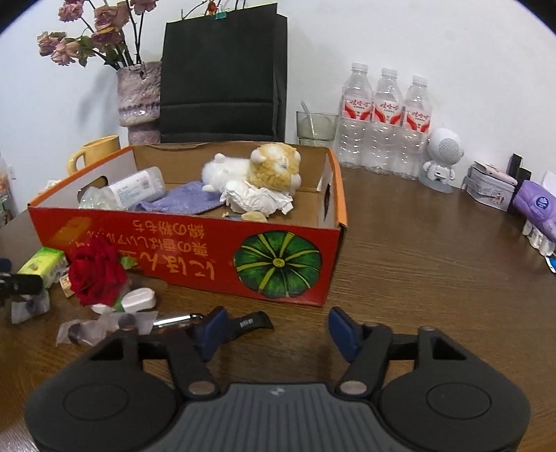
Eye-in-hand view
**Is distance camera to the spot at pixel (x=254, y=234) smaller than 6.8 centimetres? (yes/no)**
no

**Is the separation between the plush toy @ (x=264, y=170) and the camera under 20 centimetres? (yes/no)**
no

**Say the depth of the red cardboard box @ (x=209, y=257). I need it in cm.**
Somewhere near 17.9 centimetres.

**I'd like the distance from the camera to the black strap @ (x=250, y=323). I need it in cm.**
Approximately 16.9 centimetres.

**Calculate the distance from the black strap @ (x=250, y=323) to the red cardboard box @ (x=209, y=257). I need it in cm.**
Straight line: 5.4 centimetres.

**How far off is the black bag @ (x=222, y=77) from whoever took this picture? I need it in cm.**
About 39.4 centimetres.

